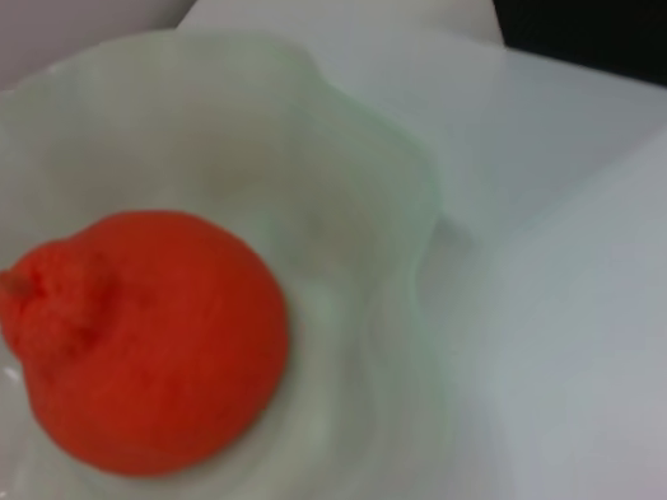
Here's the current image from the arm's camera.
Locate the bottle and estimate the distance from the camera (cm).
No bottle visible.
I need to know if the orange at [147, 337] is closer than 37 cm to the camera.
Yep.
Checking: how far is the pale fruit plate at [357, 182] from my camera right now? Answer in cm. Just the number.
24.0
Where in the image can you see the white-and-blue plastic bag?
White-and-blue plastic bag not visible.
